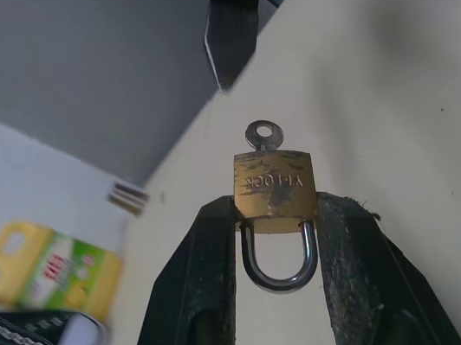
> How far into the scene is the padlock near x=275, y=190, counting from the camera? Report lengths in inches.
4 in from the camera.
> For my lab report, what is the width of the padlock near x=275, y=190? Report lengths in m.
About 0.02 m.
